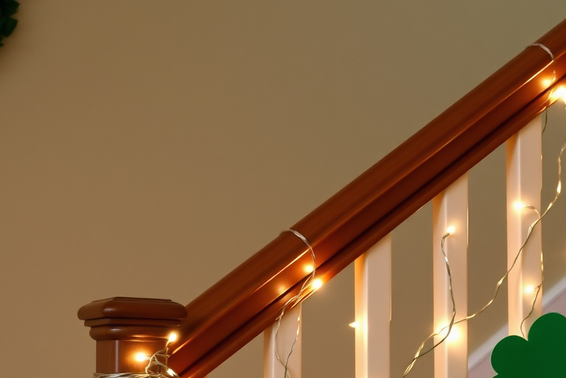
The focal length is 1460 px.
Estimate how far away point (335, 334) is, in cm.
308.8
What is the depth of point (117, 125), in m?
2.896
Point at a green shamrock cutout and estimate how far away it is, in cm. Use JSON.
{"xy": [536, 371], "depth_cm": 204.5}
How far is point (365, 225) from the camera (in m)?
1.958
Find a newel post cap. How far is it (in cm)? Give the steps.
Pixel: (132, 311)
Edges: (78, 311), (186, 311)
Apparent size = 186 - 78 = 108 px
True size ≈ 13.1 cm
Depth = focal length · true size / apparent size = 1460 · 13.1 / 108 = 177.1 cm
